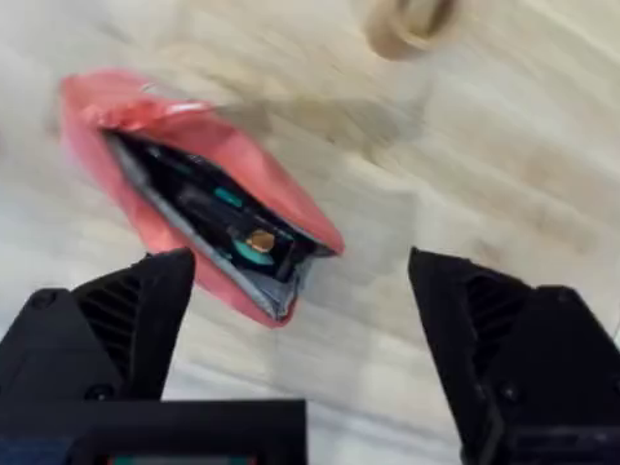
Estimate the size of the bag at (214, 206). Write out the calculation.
Real span ≈ 22.8 cm
Opposite edges: (63, 81), (303, 281)
Span in the image = sqrt((303 - 63)^2 + (281 - 81)^2) = 312 px
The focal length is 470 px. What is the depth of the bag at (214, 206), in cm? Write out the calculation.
Depth = focal length * real span / span in the image = 470 * 22.8 / 312 = 34.3 cm
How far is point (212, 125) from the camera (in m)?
0.312
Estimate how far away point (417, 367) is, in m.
0.455
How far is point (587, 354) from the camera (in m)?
0.116
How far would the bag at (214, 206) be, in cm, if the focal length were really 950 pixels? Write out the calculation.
Depth = focal length * real span / span in the image = 950 * 22.8 / 312 = 69.4 cm
